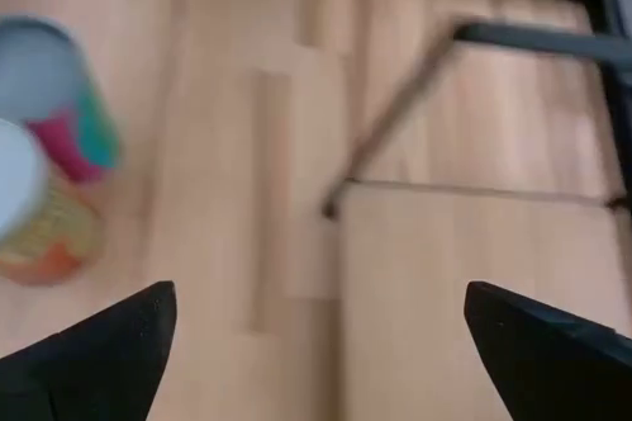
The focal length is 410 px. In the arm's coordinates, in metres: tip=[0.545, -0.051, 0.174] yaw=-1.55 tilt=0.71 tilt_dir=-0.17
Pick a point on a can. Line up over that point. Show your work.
Can: at (19, 75)
Where the gripper would land: (262, 339)
Error right in the picture ≈ -0.140 m
Error up in the picture ≈ 0.125 m
Picture right, in the arm's axes = (cos(yaw), sin(yaw)) = (cos(-1.55), sin(-1.55)) = (0.021, -1.000)
Picture up, in the arm's axes = (-sin(yaw), cos(yaw)) = (1.000, 0.021)
Move = error right × picture right + error up × picture up = -0.140 × (0.021, -1.000) + 0.125 × (1.000, 0.021) = (0.122, 0.143) m
New position = tip + move = (0.545, -0.051) + (0.122, 0.143) = (0.667, 0.092) m
Length of the move = √(0.122² + 0.143²) = 0.188 m
Lined up before moving (within 0.02 m)? 0.188 ≥ 0.02, so no
